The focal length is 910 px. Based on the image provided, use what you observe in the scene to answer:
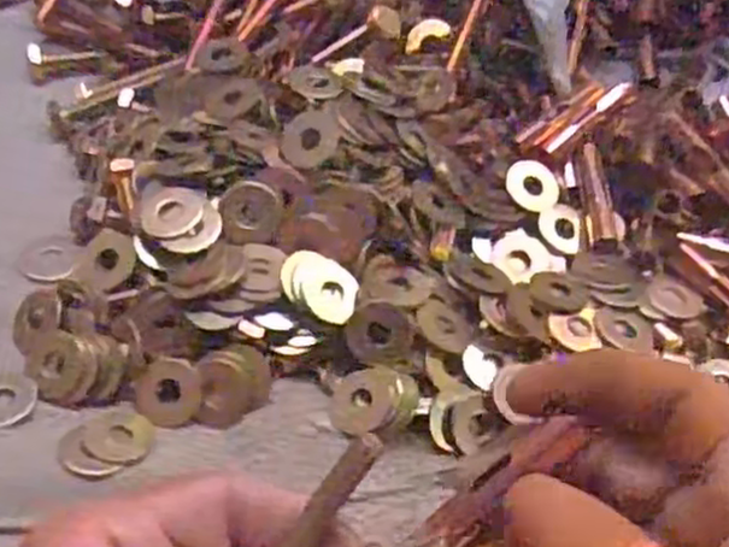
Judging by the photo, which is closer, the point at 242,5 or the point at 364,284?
the point at 364,284

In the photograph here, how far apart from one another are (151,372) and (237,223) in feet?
0.183

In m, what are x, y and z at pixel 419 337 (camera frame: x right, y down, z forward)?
(0.018, 0.021, 0.296)

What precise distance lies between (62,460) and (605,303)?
18.3 centimetres

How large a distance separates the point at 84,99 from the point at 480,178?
0.533ft

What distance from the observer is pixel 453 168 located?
337mm

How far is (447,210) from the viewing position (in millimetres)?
323

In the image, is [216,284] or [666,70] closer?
[216,284]

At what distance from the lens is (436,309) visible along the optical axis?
11.95 inches

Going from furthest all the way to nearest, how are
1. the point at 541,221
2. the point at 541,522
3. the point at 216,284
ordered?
1. the point at 541,221
2. the point at 216,284
3. the point at 541,522

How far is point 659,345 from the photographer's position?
1.006 ft

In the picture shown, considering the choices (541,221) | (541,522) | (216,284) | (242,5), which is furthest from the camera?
(242,5)

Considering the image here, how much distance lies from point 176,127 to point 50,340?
0.091m

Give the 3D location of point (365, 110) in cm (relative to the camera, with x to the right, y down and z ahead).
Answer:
(0.0, -6.0, 33.5)

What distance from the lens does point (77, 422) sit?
28.8cm

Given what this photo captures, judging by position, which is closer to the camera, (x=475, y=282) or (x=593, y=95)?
(x=475, y=282)

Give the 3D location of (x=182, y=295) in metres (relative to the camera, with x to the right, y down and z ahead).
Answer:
(-0.058, 0.007, 0.291)

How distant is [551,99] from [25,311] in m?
0.208

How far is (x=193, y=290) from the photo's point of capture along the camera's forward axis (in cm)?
29.1

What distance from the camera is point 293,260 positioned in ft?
0.974

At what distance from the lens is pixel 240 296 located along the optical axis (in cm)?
29.3

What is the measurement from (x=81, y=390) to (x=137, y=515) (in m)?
0.090

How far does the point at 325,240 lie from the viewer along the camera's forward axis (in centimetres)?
30.8
